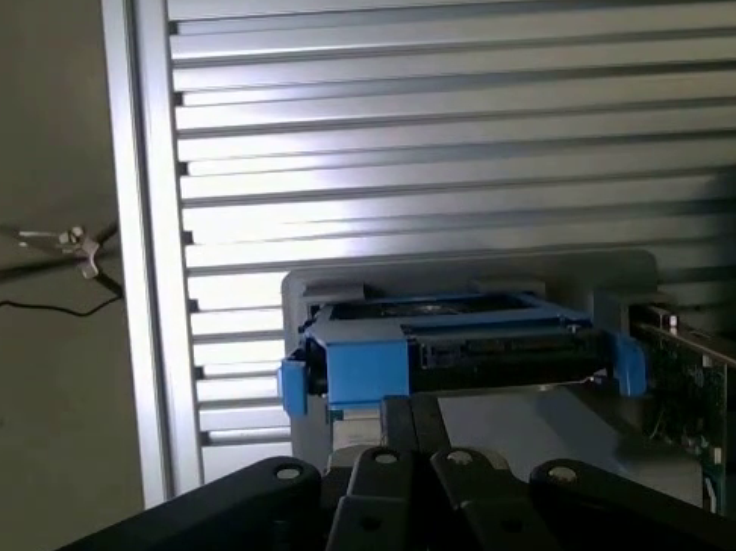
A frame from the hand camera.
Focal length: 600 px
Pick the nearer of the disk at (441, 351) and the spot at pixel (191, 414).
The nearer one is the disk at (441, 351).

